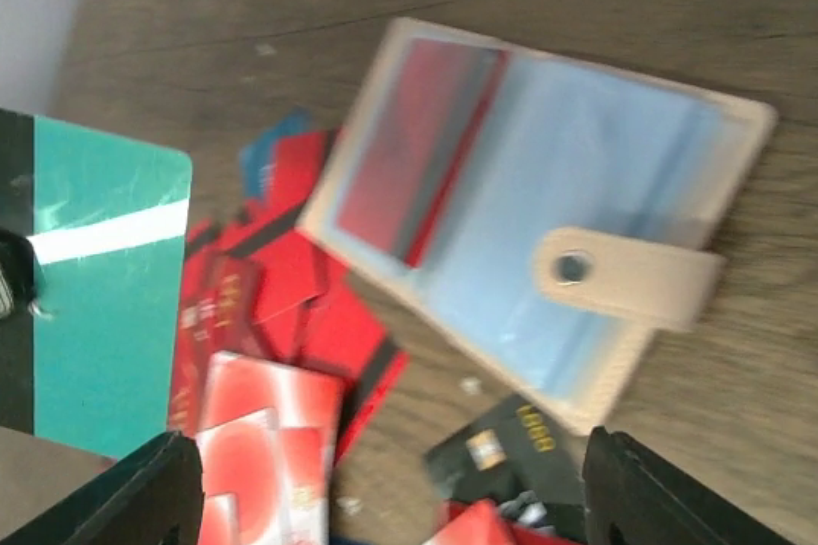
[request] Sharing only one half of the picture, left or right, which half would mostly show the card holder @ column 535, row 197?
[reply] right
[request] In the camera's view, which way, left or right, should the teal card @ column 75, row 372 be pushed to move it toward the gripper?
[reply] right
